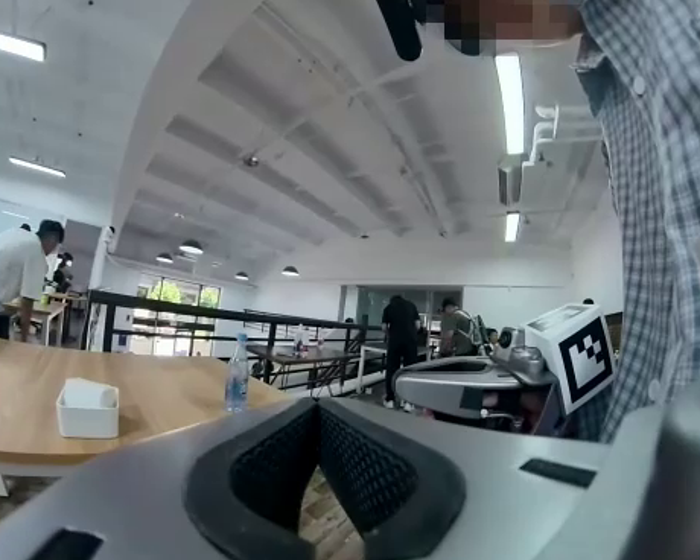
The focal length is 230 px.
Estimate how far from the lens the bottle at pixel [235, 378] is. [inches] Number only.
21.8
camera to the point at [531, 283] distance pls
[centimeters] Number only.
415.9
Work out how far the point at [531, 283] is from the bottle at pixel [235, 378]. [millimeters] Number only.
5428
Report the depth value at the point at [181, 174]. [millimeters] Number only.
3569
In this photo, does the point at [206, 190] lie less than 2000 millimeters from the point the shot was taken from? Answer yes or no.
no
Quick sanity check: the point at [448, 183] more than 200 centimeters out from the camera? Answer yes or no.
yes
